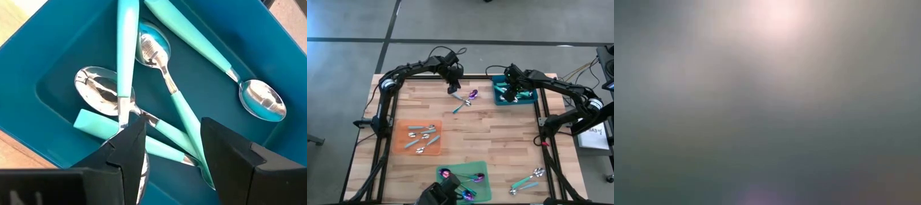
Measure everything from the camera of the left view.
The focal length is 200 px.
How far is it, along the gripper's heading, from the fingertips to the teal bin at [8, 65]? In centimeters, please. 3.1 cm
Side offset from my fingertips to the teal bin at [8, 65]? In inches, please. 4.3 in to the left
